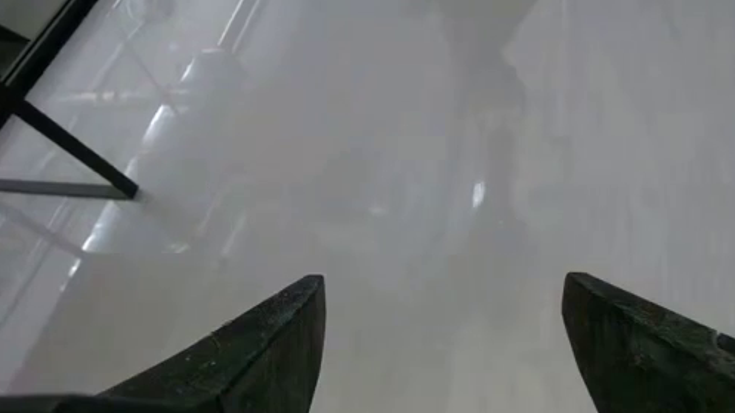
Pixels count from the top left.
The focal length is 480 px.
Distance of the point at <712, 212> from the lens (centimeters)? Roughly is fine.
23 centimeters
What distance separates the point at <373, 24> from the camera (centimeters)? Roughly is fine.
39 centimeters
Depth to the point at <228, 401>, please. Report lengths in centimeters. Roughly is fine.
6 centimeters
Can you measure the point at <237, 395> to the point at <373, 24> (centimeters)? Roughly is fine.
37 centimeters
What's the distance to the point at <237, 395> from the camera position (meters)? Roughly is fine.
0.06 meters
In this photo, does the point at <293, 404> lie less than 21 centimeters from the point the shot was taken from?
Yep
